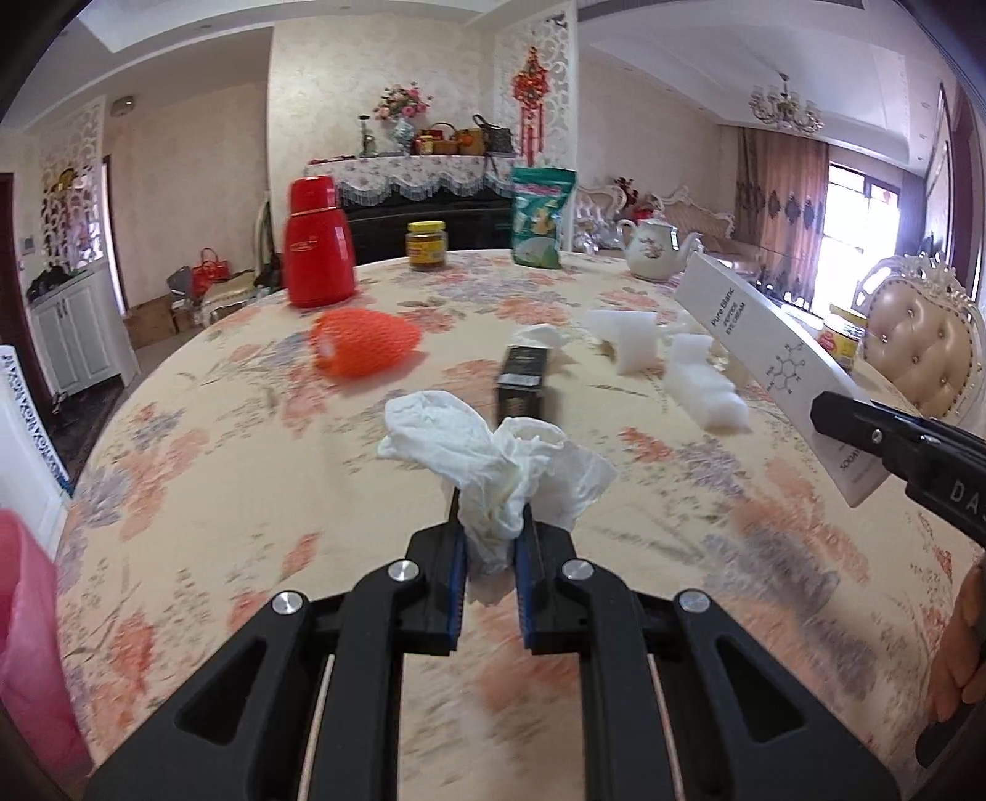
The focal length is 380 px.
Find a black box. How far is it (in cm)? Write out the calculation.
Pixel: (525, 365)
Endpoints: (496, 383), (543, 388)
Apparent size = sqrt((543 - 496)^2 + (388 - 383)^2) = 47 px
True size ≈ 3.8 cm
Depth = focal length * true size / apparent size = 380 * 3.8 / 47 = 30.7 cm
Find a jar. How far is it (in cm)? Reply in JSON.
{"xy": [426, 237], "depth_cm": 78.0}
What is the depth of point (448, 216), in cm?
235.3
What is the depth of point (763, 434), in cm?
30.9
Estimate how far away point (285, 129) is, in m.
1.813
